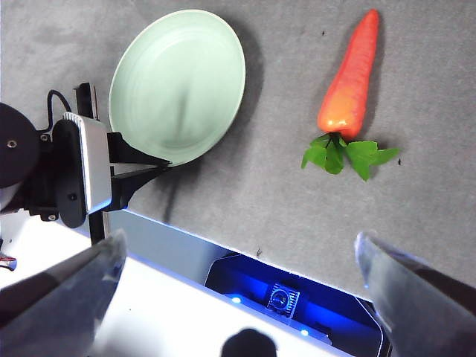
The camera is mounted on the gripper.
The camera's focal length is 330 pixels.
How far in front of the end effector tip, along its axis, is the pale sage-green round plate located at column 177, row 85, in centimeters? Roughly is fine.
About 34 centimeters

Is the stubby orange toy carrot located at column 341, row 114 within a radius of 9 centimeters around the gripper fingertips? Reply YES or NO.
NO

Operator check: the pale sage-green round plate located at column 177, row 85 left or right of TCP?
Left

